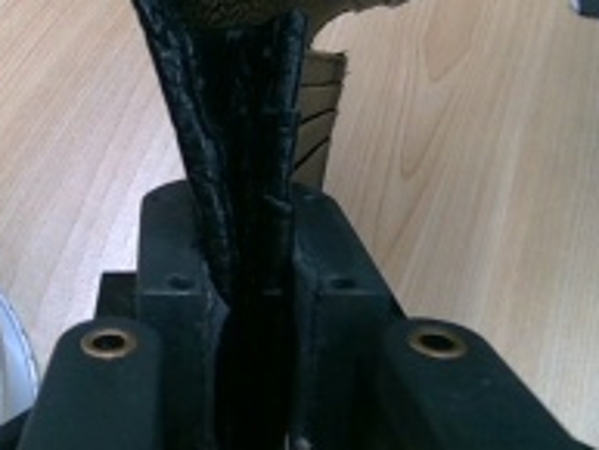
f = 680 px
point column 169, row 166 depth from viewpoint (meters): 0.286
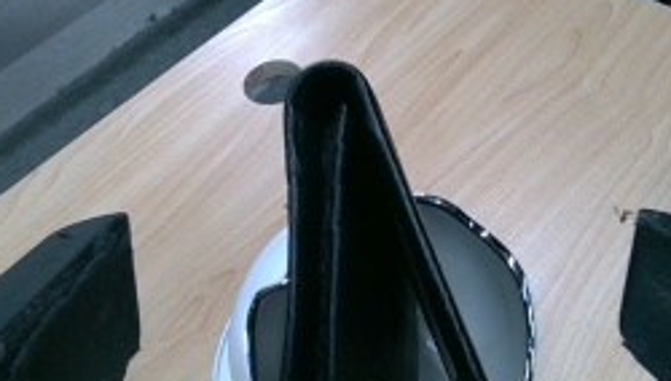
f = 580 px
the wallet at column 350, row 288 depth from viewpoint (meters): 0.135
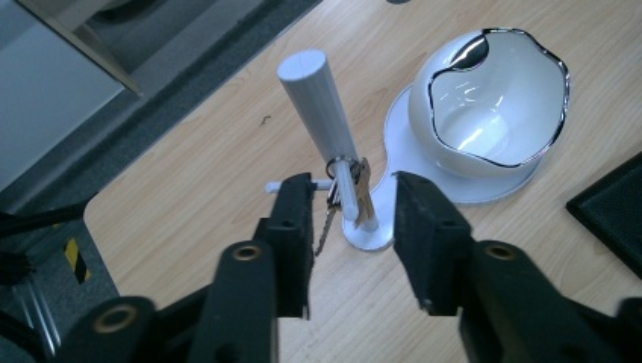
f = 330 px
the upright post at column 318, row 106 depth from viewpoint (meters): 0.140
